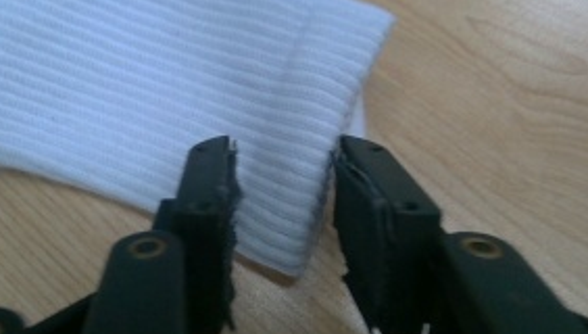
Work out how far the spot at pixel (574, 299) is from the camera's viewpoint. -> 121 millimetres.
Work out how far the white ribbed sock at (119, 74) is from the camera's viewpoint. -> 119 millimetres.
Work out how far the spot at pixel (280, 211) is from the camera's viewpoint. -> 99 millimetres.
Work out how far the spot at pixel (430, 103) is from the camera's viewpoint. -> 135 millimetres.
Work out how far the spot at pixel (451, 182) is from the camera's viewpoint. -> 128 millimetres.
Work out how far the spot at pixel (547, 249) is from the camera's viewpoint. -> 124 millimetres.
